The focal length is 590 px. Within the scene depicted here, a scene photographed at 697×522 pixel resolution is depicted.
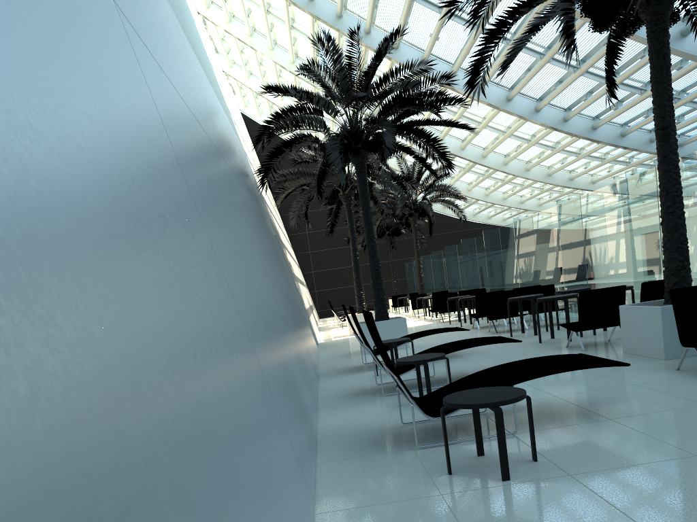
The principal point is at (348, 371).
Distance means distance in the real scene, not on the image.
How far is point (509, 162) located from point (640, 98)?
8.89 metres

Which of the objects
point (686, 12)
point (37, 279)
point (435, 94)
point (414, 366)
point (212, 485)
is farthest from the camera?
point (435, 94)

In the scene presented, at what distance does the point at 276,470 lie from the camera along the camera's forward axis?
2.96 m

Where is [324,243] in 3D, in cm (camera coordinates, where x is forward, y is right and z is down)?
(3709, -151, -799)

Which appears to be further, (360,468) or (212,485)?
(360,468)

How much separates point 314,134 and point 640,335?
2841 cm

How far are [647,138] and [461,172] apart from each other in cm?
1052

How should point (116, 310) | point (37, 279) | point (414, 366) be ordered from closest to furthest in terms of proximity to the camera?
point (37, 279), point (116, 310), point (414, 366)

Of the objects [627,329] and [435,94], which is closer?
[627,329]

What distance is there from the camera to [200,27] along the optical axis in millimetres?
19288

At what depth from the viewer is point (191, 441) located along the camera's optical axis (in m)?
1.77

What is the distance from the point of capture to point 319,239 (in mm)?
37053

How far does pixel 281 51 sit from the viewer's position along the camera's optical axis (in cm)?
2364

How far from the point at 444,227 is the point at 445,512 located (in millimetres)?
35728

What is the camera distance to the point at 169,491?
4.75 feet

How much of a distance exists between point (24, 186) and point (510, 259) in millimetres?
17303

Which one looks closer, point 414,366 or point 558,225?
point 414,366

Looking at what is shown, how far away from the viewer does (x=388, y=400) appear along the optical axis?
23.2ft

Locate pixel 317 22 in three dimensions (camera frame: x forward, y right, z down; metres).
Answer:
(19.92, -1.04, -11.74)

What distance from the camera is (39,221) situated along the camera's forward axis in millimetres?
1289

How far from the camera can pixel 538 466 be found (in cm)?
398

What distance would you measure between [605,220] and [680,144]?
10.0m

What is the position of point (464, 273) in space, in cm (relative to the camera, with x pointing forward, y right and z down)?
(2313, 452, -381)
